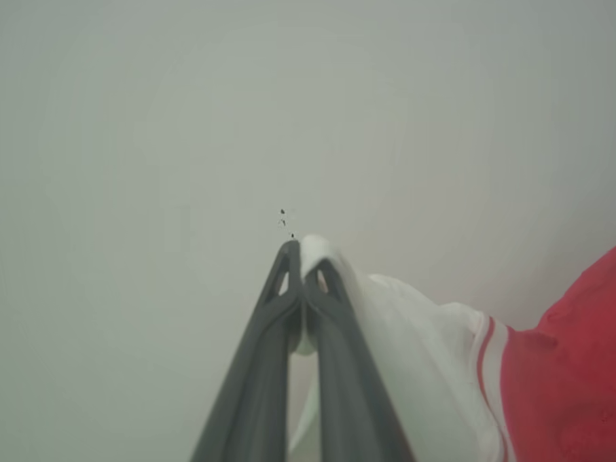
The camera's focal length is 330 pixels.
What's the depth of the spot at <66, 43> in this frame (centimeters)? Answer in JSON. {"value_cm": 31.4}
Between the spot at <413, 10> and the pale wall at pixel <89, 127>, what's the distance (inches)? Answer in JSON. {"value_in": 13.6}
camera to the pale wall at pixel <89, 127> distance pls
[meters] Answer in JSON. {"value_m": 0.322}
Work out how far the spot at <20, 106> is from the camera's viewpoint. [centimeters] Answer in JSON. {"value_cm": 31.6}
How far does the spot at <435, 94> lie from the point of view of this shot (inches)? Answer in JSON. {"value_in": 13.4}
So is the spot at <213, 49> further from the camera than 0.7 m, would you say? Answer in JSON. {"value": false}
